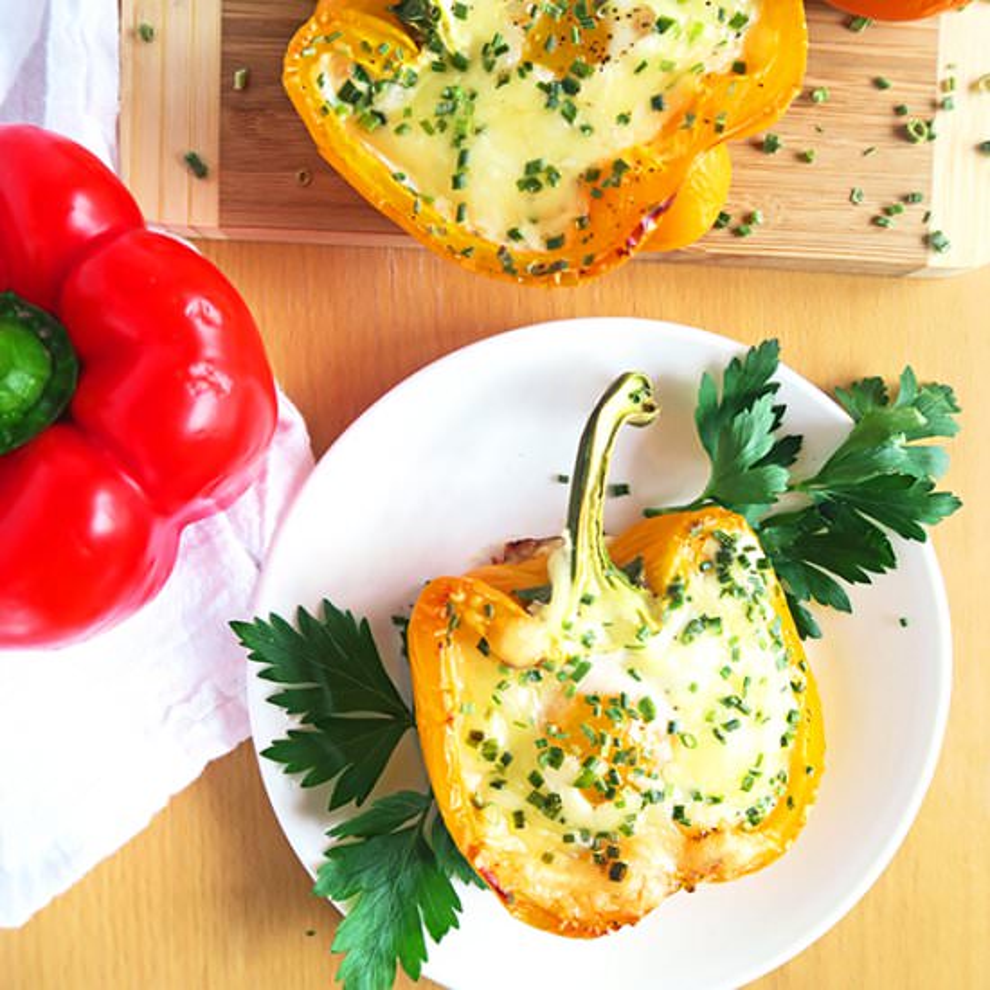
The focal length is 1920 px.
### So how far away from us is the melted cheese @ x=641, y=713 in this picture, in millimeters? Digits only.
429

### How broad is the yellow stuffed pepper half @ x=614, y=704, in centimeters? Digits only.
9

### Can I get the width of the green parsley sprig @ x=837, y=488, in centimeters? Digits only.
6

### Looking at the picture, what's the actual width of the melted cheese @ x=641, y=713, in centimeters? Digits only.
8

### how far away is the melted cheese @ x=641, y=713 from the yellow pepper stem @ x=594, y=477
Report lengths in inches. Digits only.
2

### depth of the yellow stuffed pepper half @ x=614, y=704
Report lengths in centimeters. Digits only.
43

